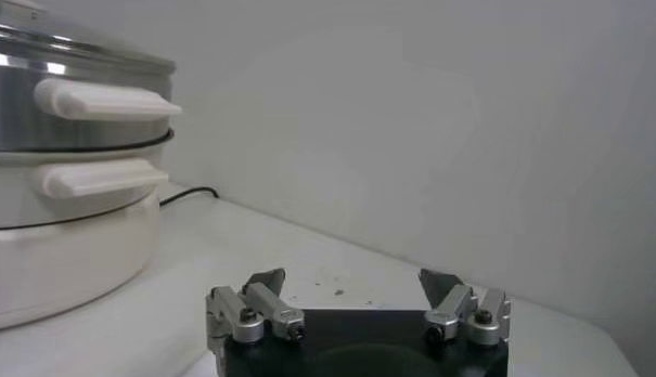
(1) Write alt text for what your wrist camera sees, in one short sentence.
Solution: A robot gripper with two open fingers faces a plain wall, with a tiered steamer standing on the left.
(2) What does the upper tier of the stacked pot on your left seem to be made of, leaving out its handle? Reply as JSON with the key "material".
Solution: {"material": "metal"}
(3) What is the Euclidean distance between the spot at (256, 206) and the white table at pixel (344, 262)? (in cm) Just the number.
Solution: 21.2
(4) please estimate depth for the spot at (385, 35)
(in cm) Just the number.
Solution: 50.0
(5) Tell me the distance between the camera and the spot at (241, 23). (in cm) Just the number.
Solution: 58.2
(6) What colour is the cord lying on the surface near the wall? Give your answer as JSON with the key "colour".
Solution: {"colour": "black"}
